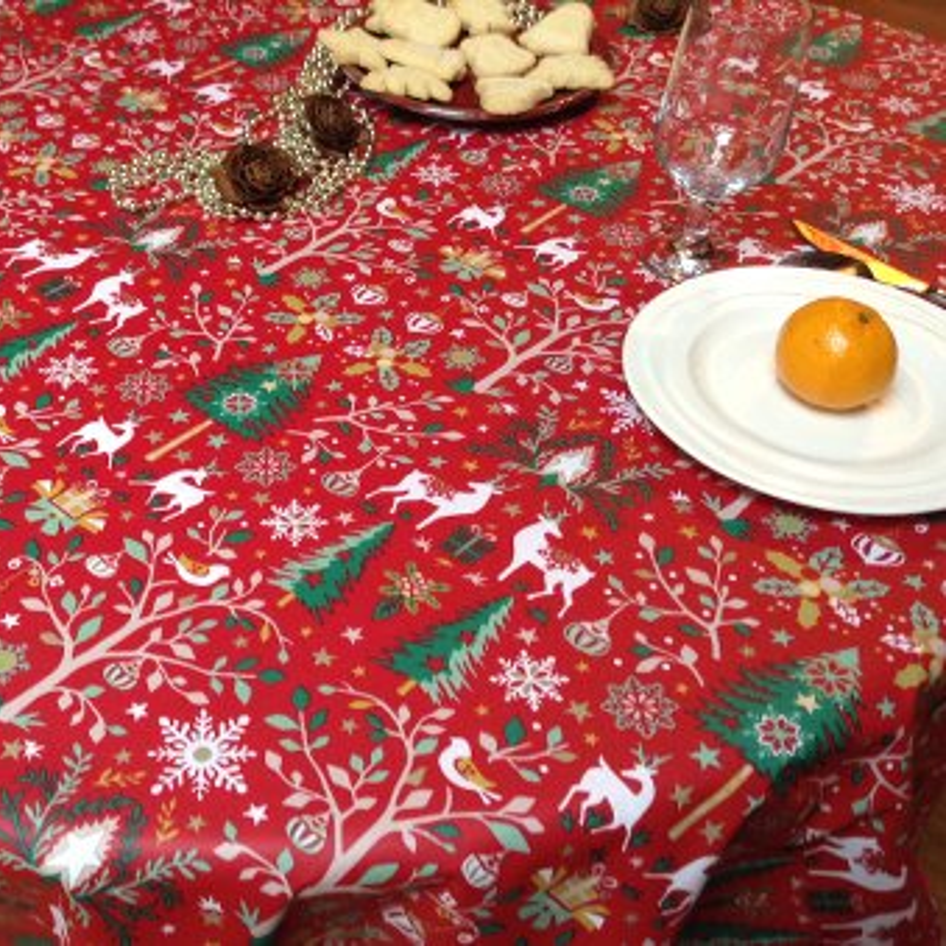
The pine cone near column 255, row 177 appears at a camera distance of 128.5 cm.
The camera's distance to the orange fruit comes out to 111.7 cm.
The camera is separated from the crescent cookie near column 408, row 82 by 140.2 cm.
